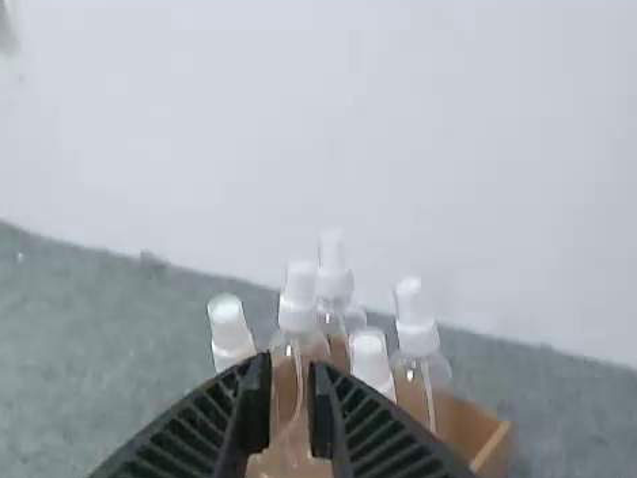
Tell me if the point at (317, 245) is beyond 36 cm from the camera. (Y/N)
Y
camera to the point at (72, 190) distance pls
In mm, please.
About 740 mm
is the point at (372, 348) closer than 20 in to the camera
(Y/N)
Y
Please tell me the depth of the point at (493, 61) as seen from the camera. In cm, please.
About 48.2 cm
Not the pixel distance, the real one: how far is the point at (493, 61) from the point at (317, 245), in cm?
About 24.7 cm
